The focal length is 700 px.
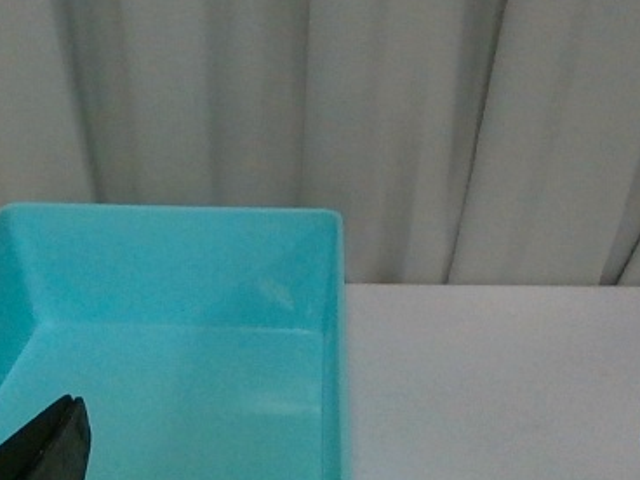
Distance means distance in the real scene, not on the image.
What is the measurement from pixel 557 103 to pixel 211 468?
0.33 metres

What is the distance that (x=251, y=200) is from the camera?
53.4 cm

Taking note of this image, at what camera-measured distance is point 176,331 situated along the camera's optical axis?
51.6 cm

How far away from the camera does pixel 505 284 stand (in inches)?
23.23

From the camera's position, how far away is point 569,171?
0.52 meters

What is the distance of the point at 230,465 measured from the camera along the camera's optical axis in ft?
1.34

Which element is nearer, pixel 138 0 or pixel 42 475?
pixel 42 475

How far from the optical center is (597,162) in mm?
512

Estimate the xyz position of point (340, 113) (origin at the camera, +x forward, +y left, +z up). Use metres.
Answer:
(0.490, -0.014, 0.088)

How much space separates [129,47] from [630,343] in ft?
1.38

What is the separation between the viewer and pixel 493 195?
1.740ft

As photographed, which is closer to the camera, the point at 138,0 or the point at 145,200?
the point at 138,0

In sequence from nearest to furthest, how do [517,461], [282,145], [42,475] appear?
[42,475] < [517,461] < [282,145]

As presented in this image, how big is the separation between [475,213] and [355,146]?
0.11 metres

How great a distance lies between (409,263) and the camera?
574mm

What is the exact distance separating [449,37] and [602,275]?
25.6 centimetres

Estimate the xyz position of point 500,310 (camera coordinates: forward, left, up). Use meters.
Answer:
(0.561, -0.144, -0.057)

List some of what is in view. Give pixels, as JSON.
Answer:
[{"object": "teal plastic bin", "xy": [157, 272]}]
